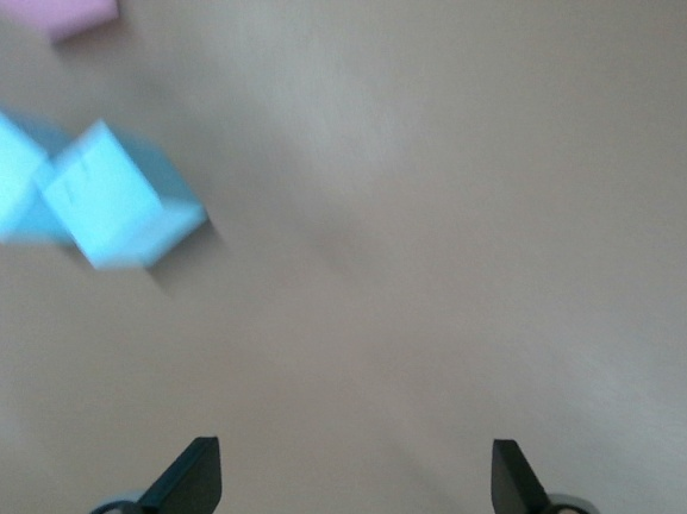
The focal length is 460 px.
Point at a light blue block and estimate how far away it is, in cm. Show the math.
Location: (117, 193)
Endpoints: (71, 233), (168, 161)
Span in the image = √((168 − 71)² + (233 − 161)²) = 121 px
Real span ≈ 8.1 cm
Distance = focal length × real span / span in the image = 460 × 8.1 / 121 = 30.8 cm
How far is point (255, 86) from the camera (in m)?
0.327
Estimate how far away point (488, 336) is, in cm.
32.8
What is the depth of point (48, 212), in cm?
30.3
